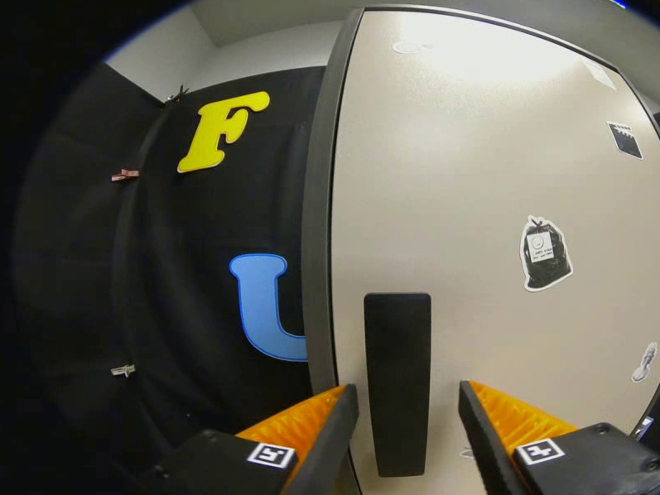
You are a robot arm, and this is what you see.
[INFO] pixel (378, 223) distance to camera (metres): 0.152
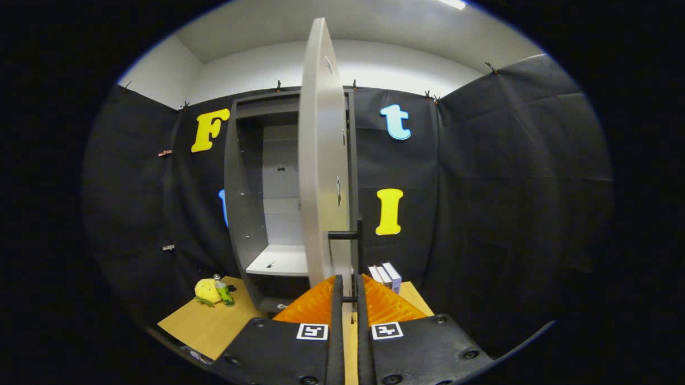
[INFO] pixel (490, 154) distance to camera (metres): 0.661
